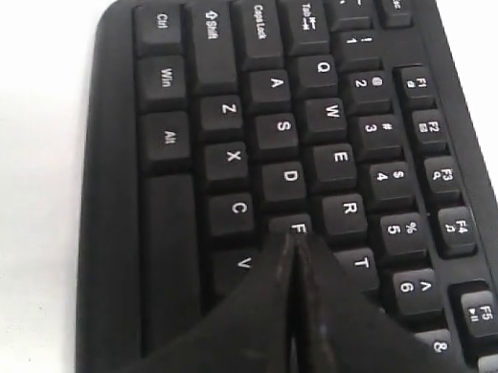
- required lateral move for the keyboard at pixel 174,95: Left
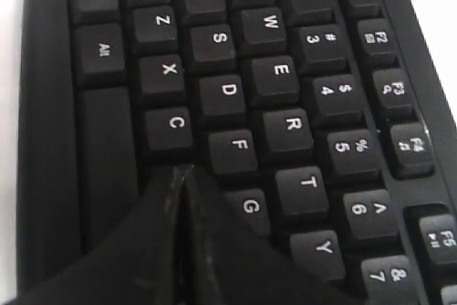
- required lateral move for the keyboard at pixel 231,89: Right
